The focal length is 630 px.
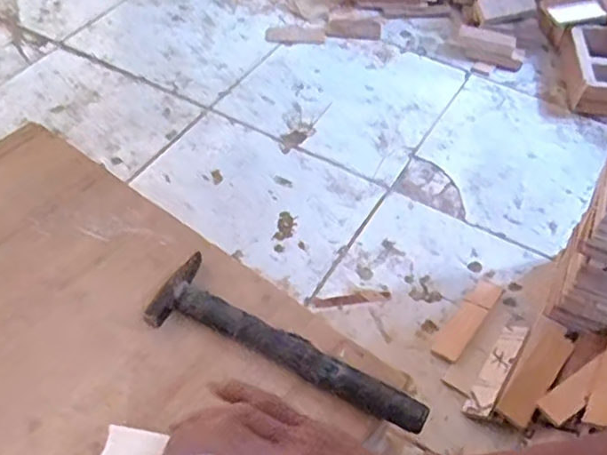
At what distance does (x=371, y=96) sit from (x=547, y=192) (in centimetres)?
30.2

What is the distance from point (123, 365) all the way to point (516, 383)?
1.285 ft

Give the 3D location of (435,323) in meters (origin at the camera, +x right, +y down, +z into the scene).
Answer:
(0.152, 0.111, 0.714)

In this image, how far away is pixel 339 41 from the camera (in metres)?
1.06

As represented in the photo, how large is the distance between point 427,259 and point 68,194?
416 mm

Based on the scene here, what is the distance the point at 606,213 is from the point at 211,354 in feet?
1.23

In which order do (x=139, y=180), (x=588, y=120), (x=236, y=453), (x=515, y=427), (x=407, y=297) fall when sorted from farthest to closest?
(x=588, y=120)
(x=139, y=180)
(x=407, y=297)
(x=515, y=427)
(x=236, y=453)

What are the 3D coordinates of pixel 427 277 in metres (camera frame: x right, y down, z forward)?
(0.150, 0.061, 0.752)

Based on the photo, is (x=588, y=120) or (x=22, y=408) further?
(x=588, y=120)

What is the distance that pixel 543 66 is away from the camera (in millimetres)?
1023

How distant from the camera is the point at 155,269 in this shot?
22.84 inches

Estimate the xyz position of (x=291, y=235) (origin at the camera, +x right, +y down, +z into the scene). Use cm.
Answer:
(-1.4, 1.1, 79.0)

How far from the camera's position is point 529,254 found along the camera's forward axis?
0.78m

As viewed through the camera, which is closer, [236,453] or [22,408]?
[236,453]

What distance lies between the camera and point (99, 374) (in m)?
0.52

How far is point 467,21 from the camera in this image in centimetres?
105.7

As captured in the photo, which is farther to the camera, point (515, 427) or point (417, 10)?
point (417, 10)

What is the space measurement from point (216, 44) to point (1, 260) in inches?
22.66

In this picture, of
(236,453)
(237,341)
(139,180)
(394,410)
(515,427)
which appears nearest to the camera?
(236,453)

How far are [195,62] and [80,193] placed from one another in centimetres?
43.5

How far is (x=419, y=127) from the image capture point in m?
0.92

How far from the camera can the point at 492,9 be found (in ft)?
3.45

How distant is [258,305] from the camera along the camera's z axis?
566 millimetres
